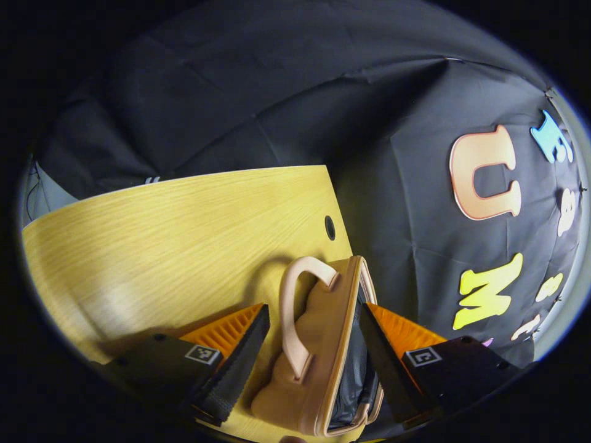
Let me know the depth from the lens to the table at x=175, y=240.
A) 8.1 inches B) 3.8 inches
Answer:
B
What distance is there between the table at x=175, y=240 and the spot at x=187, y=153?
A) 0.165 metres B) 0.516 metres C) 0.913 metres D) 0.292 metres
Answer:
B
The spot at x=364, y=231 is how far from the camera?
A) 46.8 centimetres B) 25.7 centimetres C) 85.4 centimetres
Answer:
A
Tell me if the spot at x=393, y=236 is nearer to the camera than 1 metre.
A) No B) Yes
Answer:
B
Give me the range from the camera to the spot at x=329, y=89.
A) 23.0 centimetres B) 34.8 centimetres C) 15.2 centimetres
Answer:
B
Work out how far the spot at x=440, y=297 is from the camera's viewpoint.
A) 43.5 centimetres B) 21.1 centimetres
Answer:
A
